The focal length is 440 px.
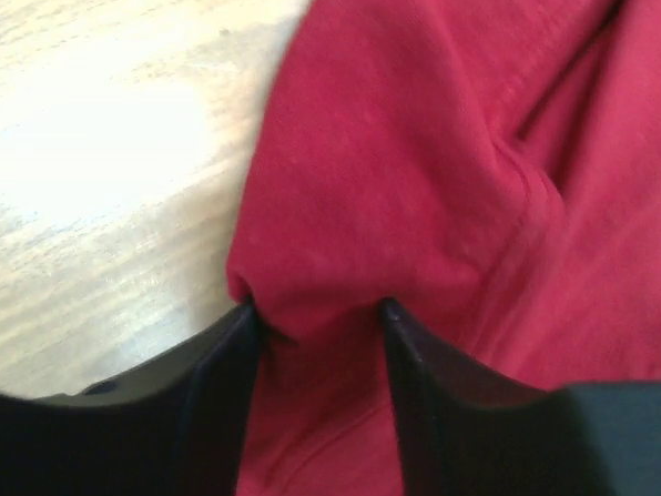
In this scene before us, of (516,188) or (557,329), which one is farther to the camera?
(557,329)

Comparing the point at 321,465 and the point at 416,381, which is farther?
the point at 321,465

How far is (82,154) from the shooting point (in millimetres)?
132

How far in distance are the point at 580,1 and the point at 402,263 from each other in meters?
0.11

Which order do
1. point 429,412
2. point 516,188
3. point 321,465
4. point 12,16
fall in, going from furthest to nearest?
point 321,465 > point 516,188 > point 12,16 > point 429,412

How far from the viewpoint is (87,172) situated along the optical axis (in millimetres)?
134

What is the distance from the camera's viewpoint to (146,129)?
13.3 cm

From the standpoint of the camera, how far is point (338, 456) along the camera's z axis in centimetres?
17.2

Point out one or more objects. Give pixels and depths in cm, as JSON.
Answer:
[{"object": "red cloth", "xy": [424, 147], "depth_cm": 14.4}]

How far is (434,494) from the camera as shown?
2.89 inches

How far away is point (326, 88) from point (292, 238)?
4.9 centimetres

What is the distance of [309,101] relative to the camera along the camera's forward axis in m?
0.14

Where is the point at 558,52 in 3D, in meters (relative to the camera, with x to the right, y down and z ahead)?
(0.080, -0.068, 0.149)

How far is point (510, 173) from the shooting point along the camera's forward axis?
0.15 m

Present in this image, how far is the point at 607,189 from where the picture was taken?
0.17 meters

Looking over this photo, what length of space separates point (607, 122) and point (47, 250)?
0.20 m

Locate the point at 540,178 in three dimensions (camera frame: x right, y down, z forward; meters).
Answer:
(0.076, -0.025, 0.156)

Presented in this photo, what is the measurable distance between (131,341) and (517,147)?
0.507 feet
